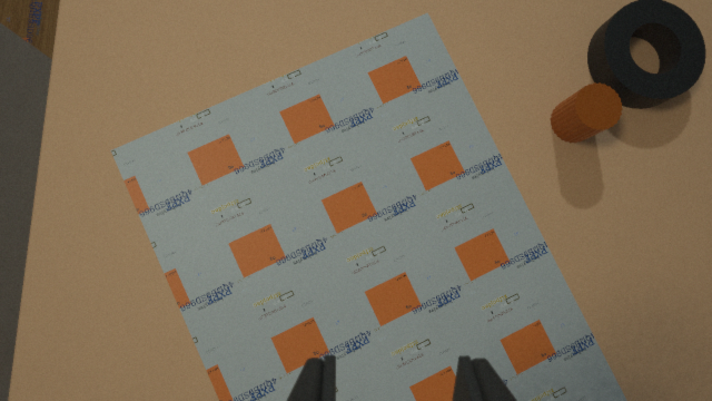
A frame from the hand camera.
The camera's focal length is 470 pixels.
Query: Find the depth of the cap located at (586, 113). Reply in plain English.
Result: Maybe 264 mm.
Query: How far from the camera would you say the spot at pixel (251, 181) is? Reply in plain English.
Result: Around 280 mm.
Query: Would you say the spot at pixel (201, 75) sits under 100 mm away from the camera? (Y/N)
Result: N
Query: Checking: how far is the spot at pixel (621, 93) from my camera right now? Reply in plain English.
Result: 286 mm, roughly.
